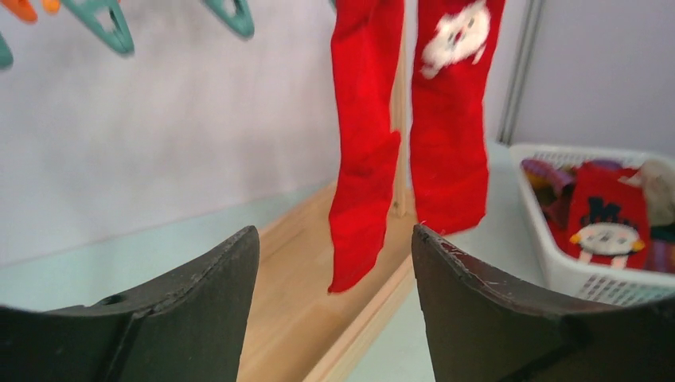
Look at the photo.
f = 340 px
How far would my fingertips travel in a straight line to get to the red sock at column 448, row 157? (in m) The fingertips are 0.194 m from the red sock at column 448, row 157.
